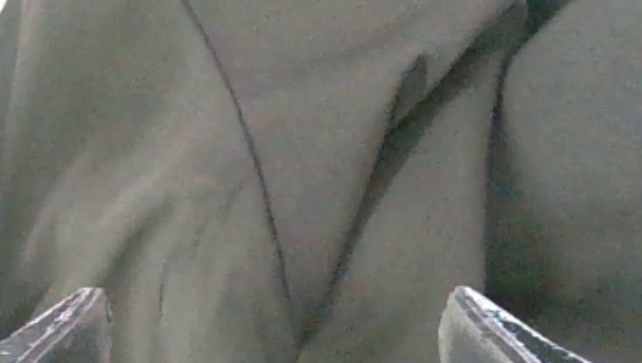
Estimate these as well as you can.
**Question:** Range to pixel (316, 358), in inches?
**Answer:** 8.1 in

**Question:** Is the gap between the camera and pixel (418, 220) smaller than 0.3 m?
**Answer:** yes

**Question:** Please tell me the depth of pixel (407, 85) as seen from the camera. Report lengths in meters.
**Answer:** 0.205 m

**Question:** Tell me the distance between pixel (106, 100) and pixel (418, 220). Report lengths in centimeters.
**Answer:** 10.3 cm

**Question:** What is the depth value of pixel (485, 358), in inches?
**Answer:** 4.5 in

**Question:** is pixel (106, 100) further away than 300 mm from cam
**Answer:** no

